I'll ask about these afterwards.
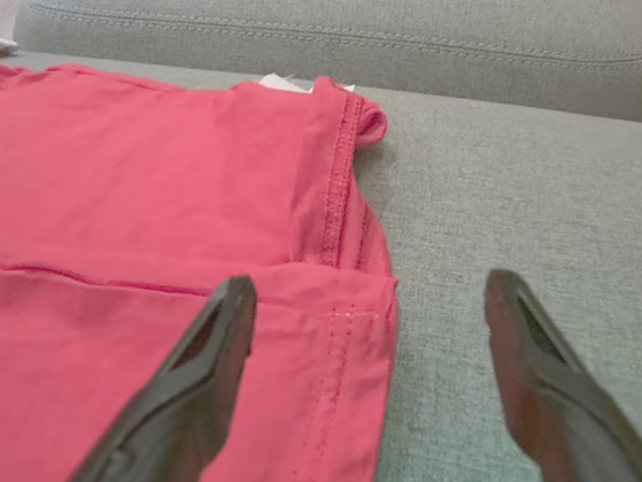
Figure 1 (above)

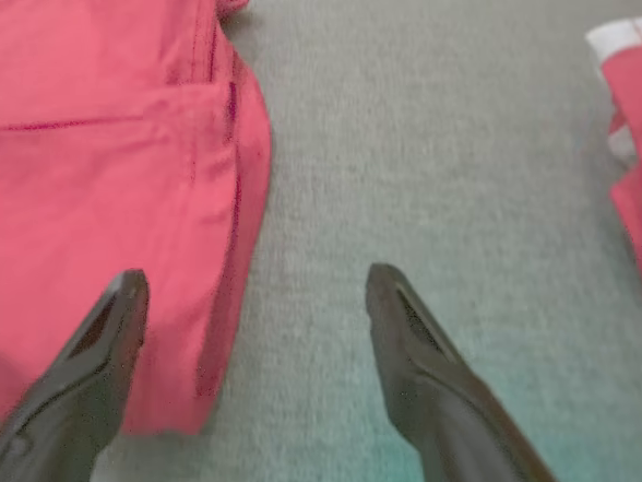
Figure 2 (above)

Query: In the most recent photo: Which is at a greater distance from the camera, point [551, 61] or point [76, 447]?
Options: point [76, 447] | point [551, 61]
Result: point [551, 61]
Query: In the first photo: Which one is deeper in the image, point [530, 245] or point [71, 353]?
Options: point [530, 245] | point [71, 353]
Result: point [530, 245]
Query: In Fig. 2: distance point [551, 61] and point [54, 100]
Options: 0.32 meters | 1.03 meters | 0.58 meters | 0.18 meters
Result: 0.18 meters
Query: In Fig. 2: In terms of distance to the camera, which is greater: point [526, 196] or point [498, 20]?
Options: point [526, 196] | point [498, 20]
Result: point [498, 20]
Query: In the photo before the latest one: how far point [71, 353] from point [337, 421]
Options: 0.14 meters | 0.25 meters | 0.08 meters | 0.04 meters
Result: 0.08 meters
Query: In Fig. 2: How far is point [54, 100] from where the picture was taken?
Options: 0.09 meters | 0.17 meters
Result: 0.17 meters
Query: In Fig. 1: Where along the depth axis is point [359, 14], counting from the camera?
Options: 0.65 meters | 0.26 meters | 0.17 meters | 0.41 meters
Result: 0.41 meters
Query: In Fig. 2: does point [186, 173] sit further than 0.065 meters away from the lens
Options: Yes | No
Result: Yes
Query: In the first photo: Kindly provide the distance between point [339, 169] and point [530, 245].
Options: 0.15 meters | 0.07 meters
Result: 0.07 meters
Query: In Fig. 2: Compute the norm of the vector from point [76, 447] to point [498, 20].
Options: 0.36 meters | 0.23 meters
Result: 0.23 meters
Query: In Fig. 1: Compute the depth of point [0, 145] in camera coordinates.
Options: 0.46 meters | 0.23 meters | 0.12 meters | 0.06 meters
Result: 0.23 meters
